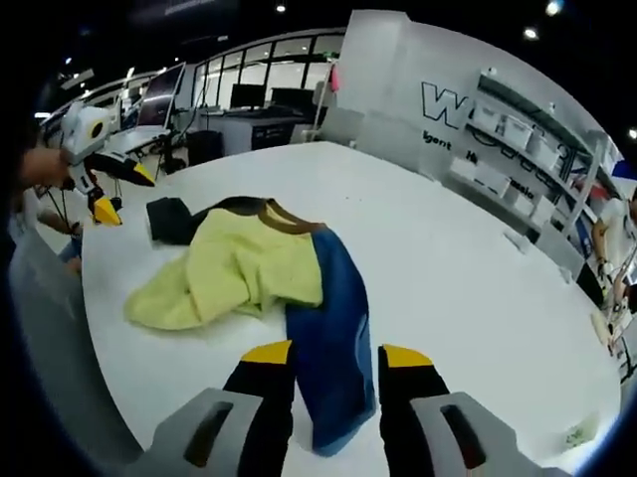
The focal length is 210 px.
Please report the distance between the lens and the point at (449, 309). 29.1 cm
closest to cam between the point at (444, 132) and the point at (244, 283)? the point at (244, 283)
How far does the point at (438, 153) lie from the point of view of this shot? 212.3 cm
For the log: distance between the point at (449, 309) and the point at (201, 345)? 35.0 cm
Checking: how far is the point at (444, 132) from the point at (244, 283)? 268.5 cm
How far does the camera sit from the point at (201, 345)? 18.2 cm
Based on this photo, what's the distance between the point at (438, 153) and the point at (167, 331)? 275.7 cm
